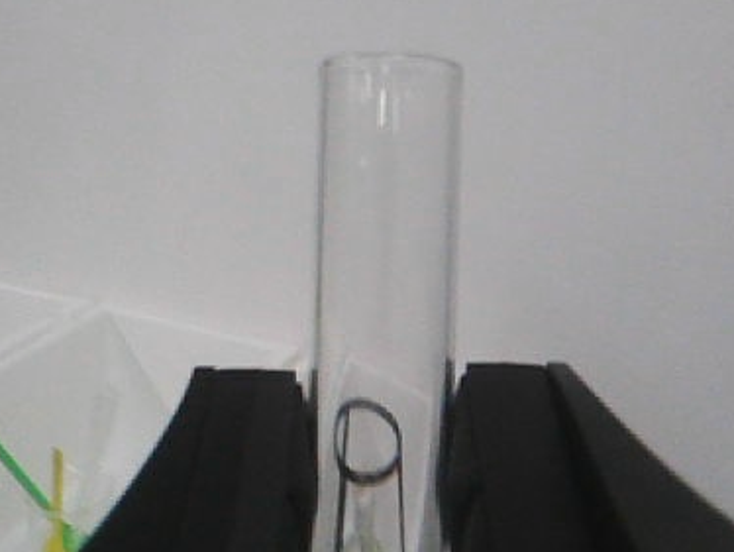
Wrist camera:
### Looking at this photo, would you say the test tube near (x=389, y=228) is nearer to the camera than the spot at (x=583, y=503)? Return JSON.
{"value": false}

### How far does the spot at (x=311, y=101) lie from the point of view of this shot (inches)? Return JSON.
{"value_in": 23.0}

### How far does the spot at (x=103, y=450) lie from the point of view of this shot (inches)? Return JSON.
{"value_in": 27.0}

